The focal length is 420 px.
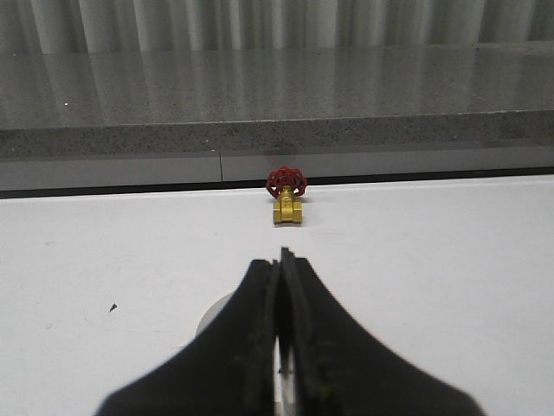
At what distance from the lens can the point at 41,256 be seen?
46.0cm

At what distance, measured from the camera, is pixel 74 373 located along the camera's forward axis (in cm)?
32.0

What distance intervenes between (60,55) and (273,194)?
2.690 feet

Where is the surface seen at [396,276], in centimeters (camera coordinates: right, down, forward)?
(11.4, 8.4, 40.9)

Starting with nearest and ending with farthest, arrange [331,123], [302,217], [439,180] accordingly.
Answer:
[302,217] → [331,123] → [439,180]

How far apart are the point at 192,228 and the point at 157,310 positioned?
0.138 meters

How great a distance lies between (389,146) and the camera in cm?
57.9

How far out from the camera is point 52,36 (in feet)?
3.449

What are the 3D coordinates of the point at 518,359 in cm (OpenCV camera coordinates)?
(17.8, 12.6, 31.6)

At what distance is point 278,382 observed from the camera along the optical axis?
23.8cm

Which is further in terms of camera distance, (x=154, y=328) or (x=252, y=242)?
(x=252, y=242)

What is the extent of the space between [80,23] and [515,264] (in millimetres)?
1072

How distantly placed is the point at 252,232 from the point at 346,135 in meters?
0.186

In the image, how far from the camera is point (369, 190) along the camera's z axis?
1.886 feet

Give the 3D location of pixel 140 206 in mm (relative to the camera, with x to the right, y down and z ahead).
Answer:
(-178, 23, 554)

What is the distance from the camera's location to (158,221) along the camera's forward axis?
1.699 feet

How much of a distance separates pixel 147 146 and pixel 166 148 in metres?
0.024

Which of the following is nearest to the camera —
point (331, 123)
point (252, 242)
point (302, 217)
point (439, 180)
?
point (252, 242)

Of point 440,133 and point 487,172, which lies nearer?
point 440,133

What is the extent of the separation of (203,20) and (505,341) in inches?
37.39

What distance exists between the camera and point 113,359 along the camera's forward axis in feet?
1.085

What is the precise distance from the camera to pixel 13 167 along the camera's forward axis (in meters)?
0.571

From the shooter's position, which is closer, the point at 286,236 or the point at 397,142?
the point at 286,236
